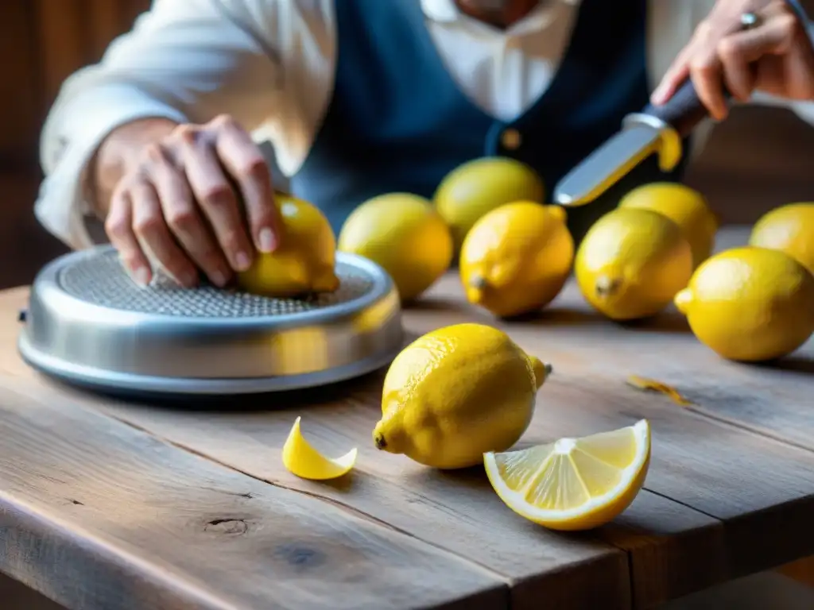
> Where along the depth axis is the lemon at (x=458, y=397), counting from the camera, in cm?
75.6
> Where along the depth axis is the knife at (x=635, y=147), counting from the camera, in cm?
106.9
> Where along the depth axis is the metal grater at (x=203, y=330), counting from the camera, in cm?
84.6
